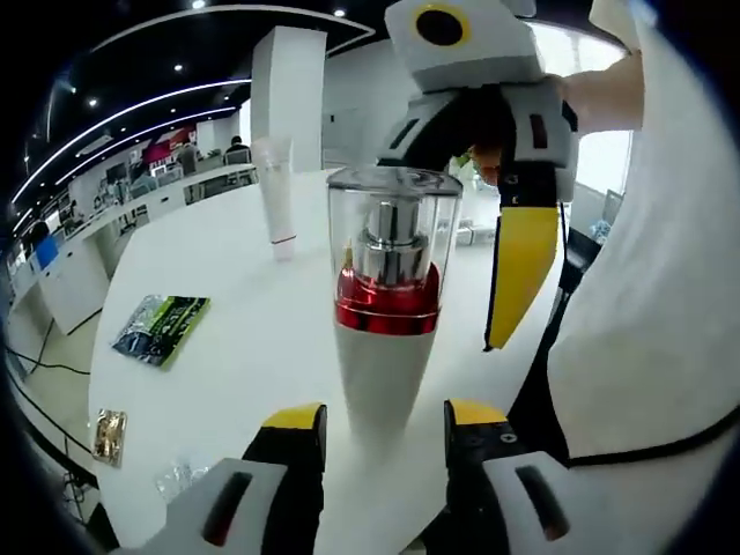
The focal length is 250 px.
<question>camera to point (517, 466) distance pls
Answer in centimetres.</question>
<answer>Roughly 4.9 cm from the viewpoint.</answer>
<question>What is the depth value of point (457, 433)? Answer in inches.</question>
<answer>Depth: 3.0 in.</answer>
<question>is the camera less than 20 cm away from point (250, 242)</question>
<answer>No.</answer>
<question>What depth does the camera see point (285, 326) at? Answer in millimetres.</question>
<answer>239 mm or so.</answer>
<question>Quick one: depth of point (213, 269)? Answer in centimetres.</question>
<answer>Estimated at 32.5 cm.</answer>
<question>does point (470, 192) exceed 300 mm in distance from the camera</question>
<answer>Yes.</answer>
